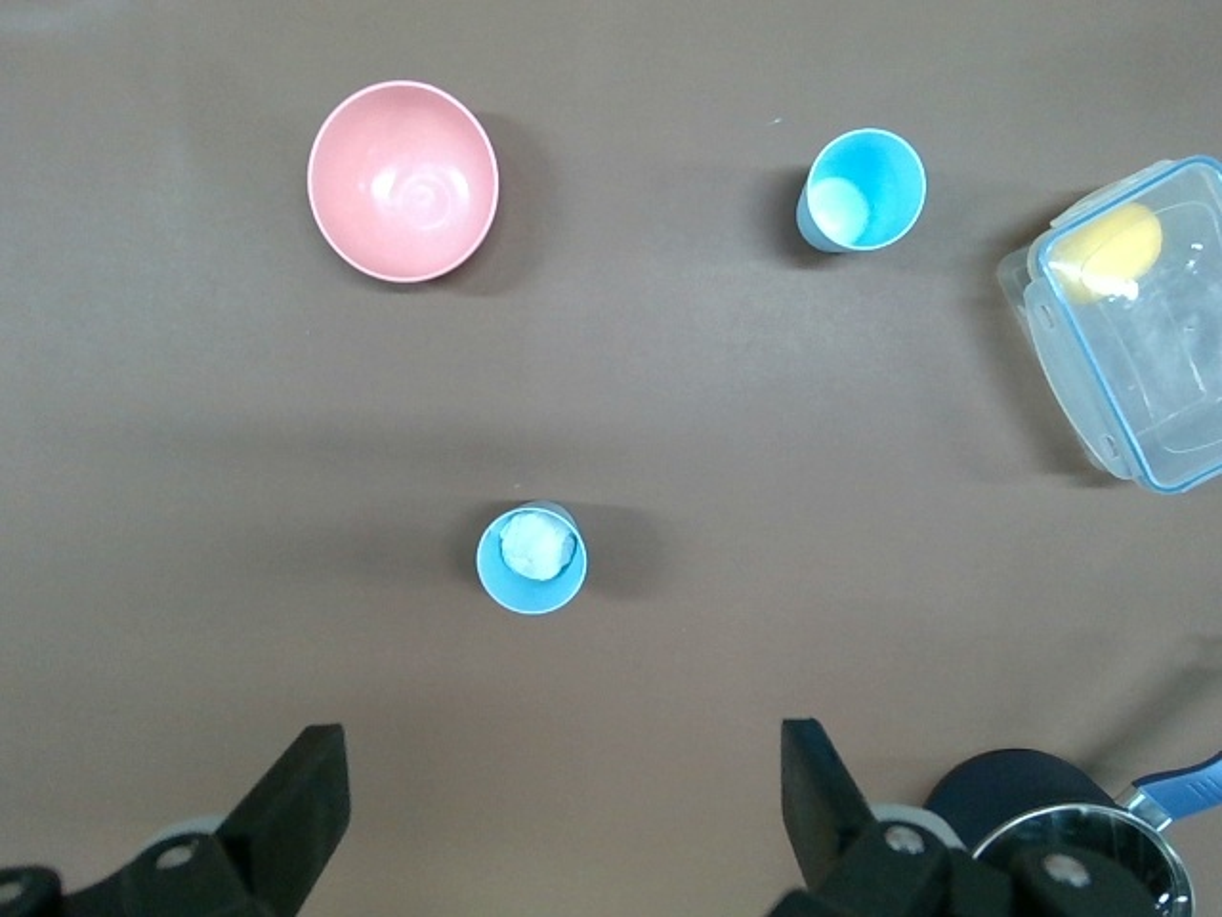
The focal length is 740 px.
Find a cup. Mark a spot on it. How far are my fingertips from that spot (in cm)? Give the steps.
Where the fingertips would meet: at (566, 730), depth ≈ 16.4 cm
Cup: at (863, 191), depth ≈ 53.8 cm
Ahead = object depth − fingertip depth = 53.8 − 16.4 = 37.4 cm
Right of the fingertips ≈ 19.3 cm
Down from the fingertips ≈ -25.7 cm
Distance = √(ahead² + right² + down²) = √(37.4² + 19.3² + (-25.7)²) = 49.3 cm
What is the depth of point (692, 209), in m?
0.553
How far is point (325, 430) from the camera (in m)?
0.586
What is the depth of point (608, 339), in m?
0.568
